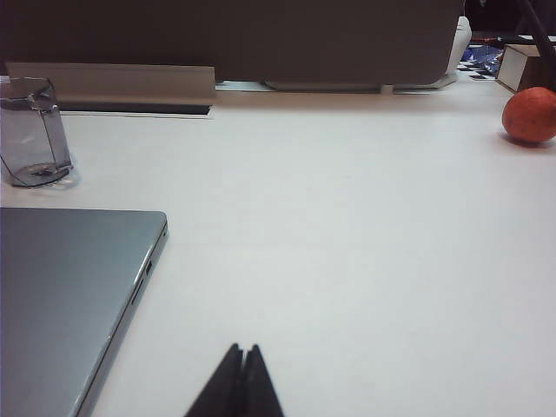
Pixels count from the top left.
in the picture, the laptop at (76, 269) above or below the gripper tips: above
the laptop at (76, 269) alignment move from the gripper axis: 148 millimeters left and 112 millimeters down
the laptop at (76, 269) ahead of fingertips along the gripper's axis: 162 millimeters
